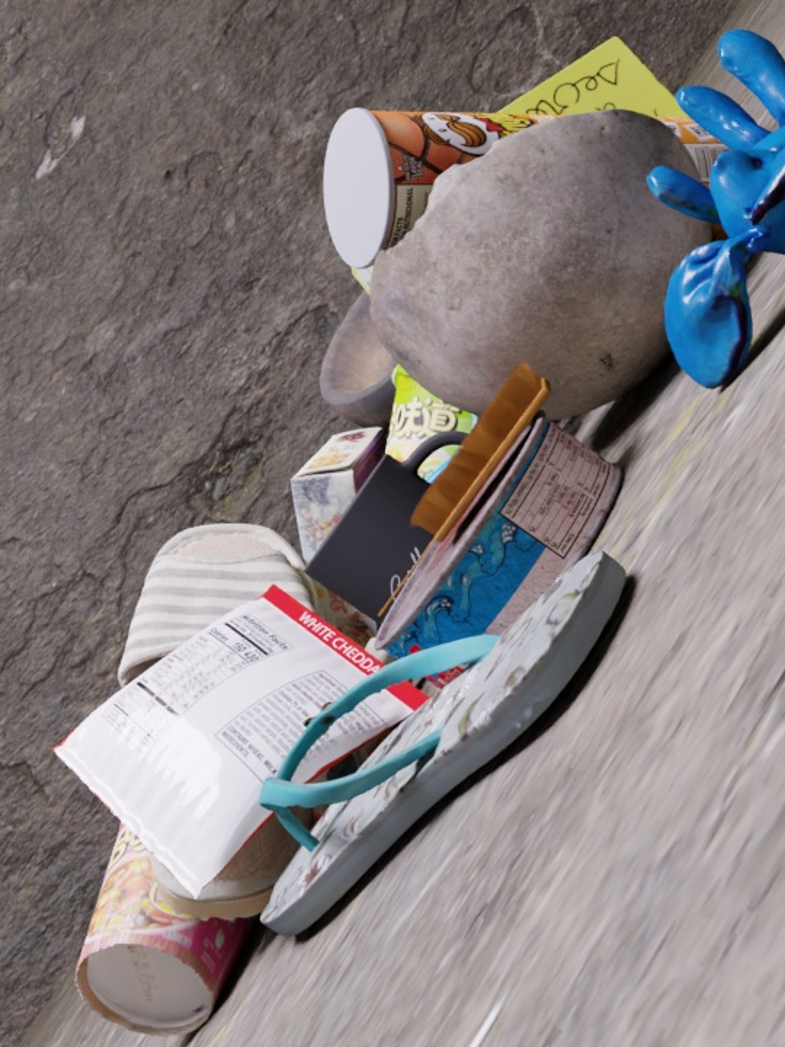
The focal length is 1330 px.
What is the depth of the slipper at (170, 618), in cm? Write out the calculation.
Edge pixels: (227, 523), (195, 917)
Real size across the view ≈ 21.5 cm
Apparent size = sqrt((227 - 195)^2 + (917 - 523)^2) = 395 px
Distance from the camera = focal length * real size / apparent size = 1330 * 21.5 / 395 = 72.4 cm
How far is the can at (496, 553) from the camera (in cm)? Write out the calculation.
Edge pixels: (579, 441), (392, 658)
Real size across the view ≈ 12.8 cm
Apparent size = sqrt((579 - 392)^2 + (658 - 441)^2) = 286 px
Distance from the camera = focal length * real size / apparent size = 1330 * 12.8 / 286 = 59.5 cm
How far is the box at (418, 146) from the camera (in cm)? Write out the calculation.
Edge pixels: (326, 229), (666, 87)
Real size across the view ≈ 23.4 cm
Apparent size = sqrt((666 - 326)^2 + (229 - 87)^2) = 368 px
Distance from the camera = focal length * real size / apparent size = 1330 * 23.4 / 368 = 84.6 cm
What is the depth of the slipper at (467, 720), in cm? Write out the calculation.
Edge pixels: (260, 917), (627, 581)
Real size across the view ≈ 19.4 cm
Apparent size = sqrt((627 - 260)^2 + (917 - 581)^2) = 498 px
Distance from the camera = focal length * real size / apparent size = 1330 * 19.4 / 498 = 51.8 cm
